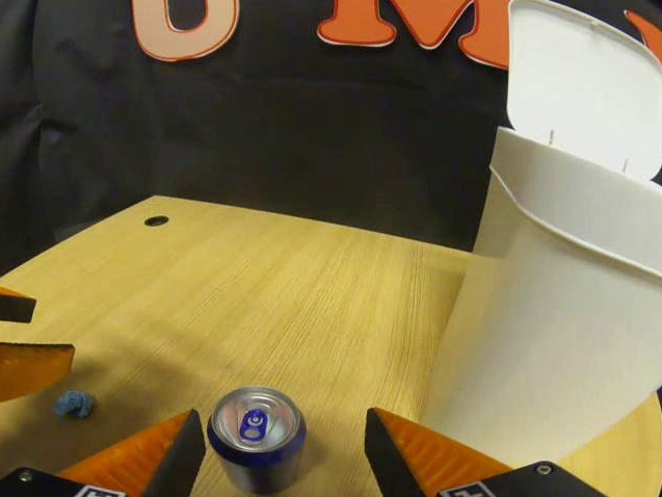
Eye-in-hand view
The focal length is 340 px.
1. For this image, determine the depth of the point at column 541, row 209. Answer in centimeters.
13.4cm from the camera.
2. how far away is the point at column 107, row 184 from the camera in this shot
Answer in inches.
That's 27.8in.
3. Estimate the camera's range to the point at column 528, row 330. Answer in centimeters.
The depth is 15.6cm.
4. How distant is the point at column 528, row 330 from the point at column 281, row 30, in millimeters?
Close to 546mm.
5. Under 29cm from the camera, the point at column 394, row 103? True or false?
False
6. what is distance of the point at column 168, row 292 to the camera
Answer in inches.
Depth: 16.5in.
